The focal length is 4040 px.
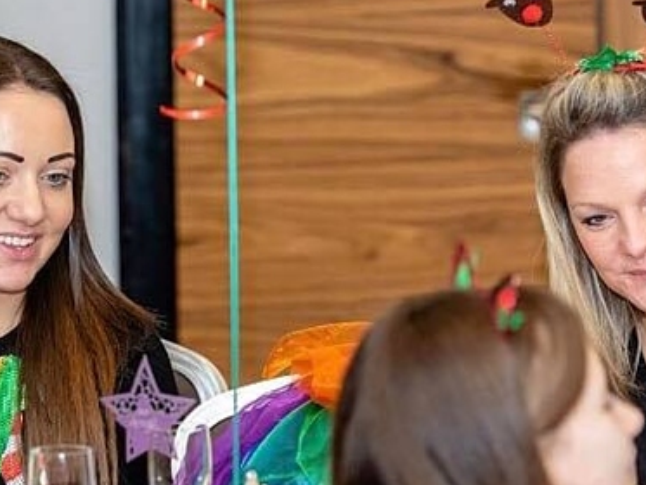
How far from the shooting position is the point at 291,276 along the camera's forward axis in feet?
22.8

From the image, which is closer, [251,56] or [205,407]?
[205,407]

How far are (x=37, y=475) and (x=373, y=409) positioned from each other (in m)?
0.67

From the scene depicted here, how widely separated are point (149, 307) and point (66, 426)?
2.38m

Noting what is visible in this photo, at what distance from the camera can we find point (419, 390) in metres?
3.01

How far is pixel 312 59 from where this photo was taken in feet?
22.5

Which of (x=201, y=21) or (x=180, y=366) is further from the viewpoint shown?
(x=201, y=21)

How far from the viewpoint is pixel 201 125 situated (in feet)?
22.6

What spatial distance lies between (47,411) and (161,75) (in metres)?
2.23

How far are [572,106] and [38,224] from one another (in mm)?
645

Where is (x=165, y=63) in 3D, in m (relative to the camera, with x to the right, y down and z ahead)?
(-0.27, -0.30, 6.85)

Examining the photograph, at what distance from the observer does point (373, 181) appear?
6947mm

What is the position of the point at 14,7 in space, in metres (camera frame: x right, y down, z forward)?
(-0.53, -0.40, 6.93)

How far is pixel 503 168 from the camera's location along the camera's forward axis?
6.90 metres

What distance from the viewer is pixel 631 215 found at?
14.7ft

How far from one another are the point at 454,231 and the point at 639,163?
2473 millimetres

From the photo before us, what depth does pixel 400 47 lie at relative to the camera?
6874 mm

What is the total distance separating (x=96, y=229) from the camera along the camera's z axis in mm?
6986

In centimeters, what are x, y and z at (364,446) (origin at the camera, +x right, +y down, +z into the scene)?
(3, 15, 306)

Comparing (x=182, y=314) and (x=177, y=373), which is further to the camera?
(x=182, y=314)

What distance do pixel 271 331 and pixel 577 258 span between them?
2294mm
